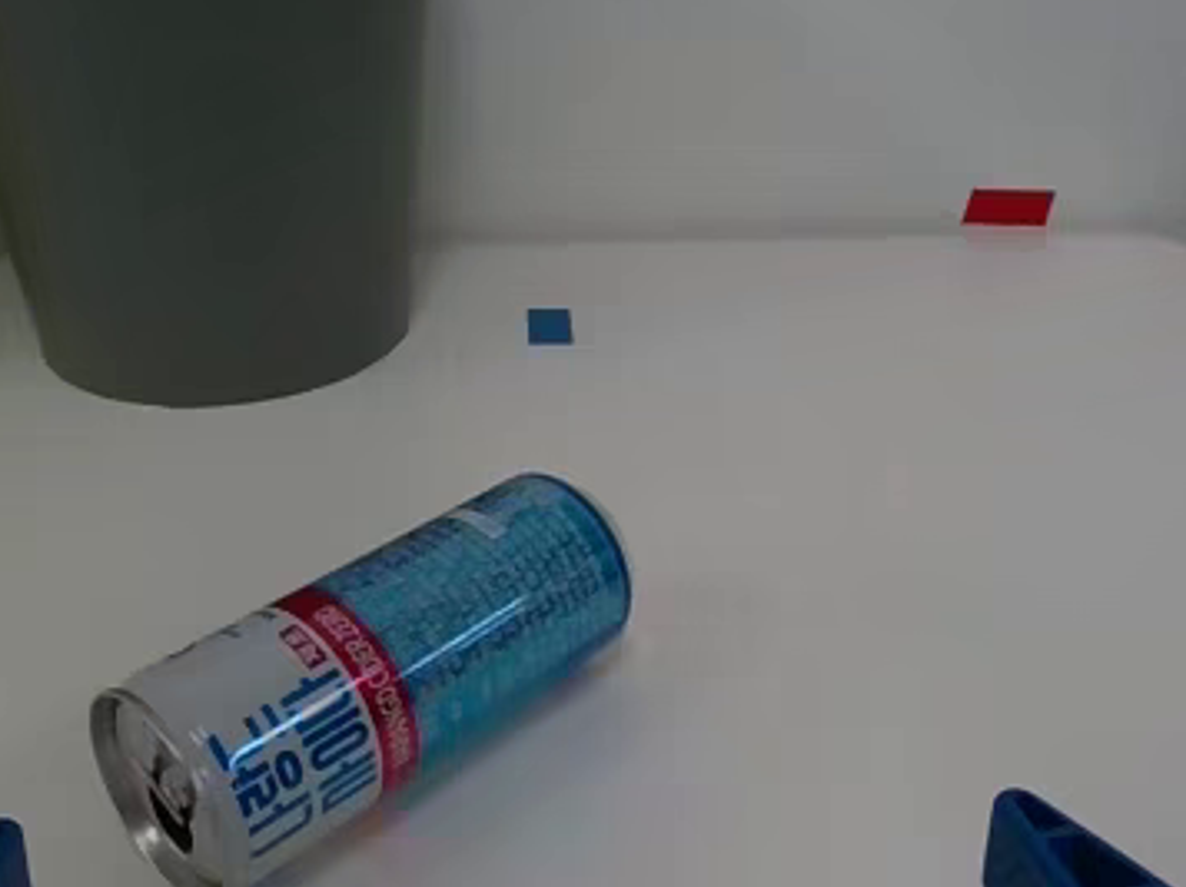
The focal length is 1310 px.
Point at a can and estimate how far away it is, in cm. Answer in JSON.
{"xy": [224, 765], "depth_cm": 26.6}
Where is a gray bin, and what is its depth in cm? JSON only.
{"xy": [184, 48], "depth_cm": 42.6}
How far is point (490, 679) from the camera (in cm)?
31.4
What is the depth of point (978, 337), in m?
0.559
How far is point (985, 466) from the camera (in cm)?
46.3
